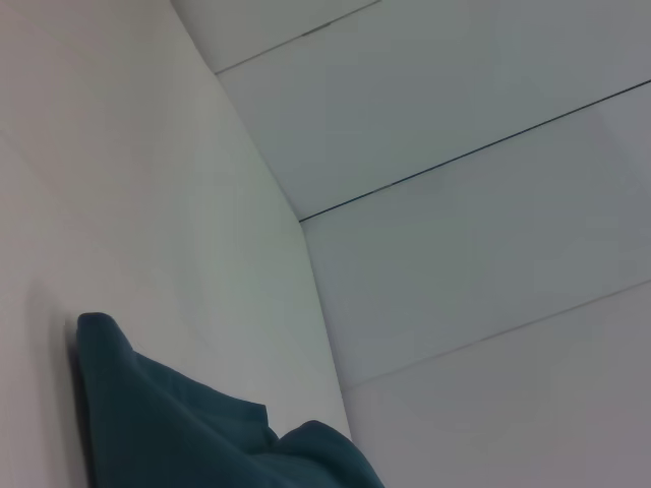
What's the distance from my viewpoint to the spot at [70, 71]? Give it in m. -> about 0.462 meters
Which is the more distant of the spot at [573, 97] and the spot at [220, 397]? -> the spot at [573, 97]
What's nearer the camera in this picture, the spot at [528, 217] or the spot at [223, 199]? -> the spot at [223, 199]
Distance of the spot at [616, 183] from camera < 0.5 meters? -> no
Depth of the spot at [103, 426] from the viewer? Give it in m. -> about 0.310 meters
